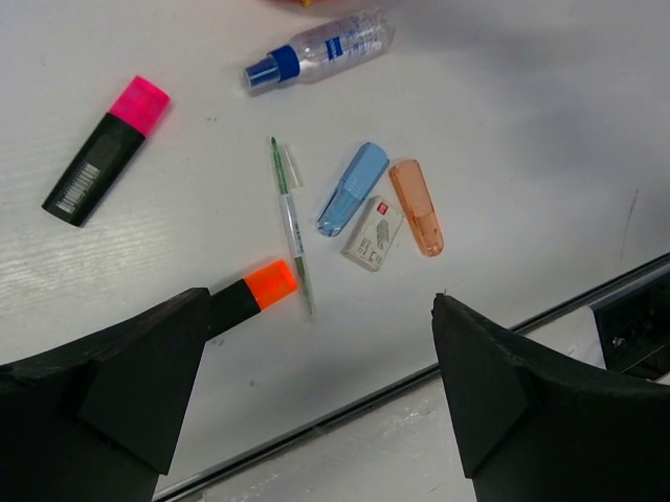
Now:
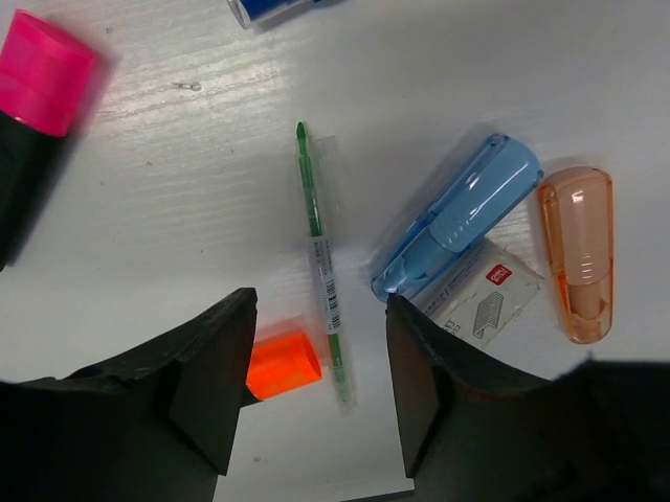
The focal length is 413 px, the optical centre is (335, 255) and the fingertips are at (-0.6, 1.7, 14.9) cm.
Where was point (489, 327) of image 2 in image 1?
[385, 242]
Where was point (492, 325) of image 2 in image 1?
[386, 241]
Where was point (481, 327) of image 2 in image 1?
[380, 242]
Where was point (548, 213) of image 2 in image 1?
[396, 181]
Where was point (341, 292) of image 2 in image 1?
[301, 232]
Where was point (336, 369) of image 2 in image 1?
[303, 284]
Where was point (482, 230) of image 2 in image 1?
[369, 187]
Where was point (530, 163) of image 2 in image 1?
[382, 154]
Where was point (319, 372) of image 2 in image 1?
[295, 284]
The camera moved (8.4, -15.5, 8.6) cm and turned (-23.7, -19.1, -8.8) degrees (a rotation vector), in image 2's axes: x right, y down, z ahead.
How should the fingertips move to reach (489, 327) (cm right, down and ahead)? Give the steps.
In image 1: (385, 242)
Lens distortion: small
Corrected for the turn = (385, 242) rotated by (23.7, 19.1, 8.8) degrees = (570, 67)
Disparity in y = 67 - 327 = -260 px
Pixels from centre = 67 - 255 = -188 px
Depth = (focal length * move down - pixels from centre * move ahead) / disparity = (413 * (-15.5) - (-188) * 8.6) / (-260) = (-6401.5 - (-1616.8)) / (-260) = -4784.7 / (-260) = 18.4 cm
Right of the camera = (x - centre x) * depth / focal length = (489 - 335) * 18.4 / 413 = 6.9 cm
Down from the camera = (y - centre y) * depth / focal length = (327 - 255) * 18.4 / 413 = 3.2 cm
Offset = (right, down, depth) - fingertips = (6.9, 3.2, 18.4) - (-0.6, 1.7, 14.9) = (7.5, 1.5, 3.5) cm
Would the fingertips close on that exact spot? no
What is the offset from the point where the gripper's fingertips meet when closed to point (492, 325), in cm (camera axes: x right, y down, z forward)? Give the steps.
In image 1: (386, 241)
Lens distortion: small
Corrected for the turn = (386, 241) rotated by (23.7, 19.1, 8.8) degrees = (572, 66)
Disparity in y = 66 - 325 = -259 px
Pixels from centre = 66 - 255 = -189 px
Depth = (focal length * move down - pixels from centre * move ahead) / disparity = (413 * (-15.5) - (-189) * 8.6) / (-259) = (-6401.5 - (-1625.4)) / (-259) = -4776.1 / (-259) = 18.4 cm
Right of the camera = (x - centre x) * depth / focal length = (492 - 335) * 18.4 / 413 = 7.0 cm
Down from the camera = (y - centre y) * depth / focal length = (325 - 255) * 18.4 / 413 = 3.1 cm
Offset = (right, down, depth) - fingertips = (7.0, 3.1, 18.4) - (-0.6, 1.7, 14.9) = (7.6, 1.4, 3.5) cm
Would the fingertips close on that exact spot? no
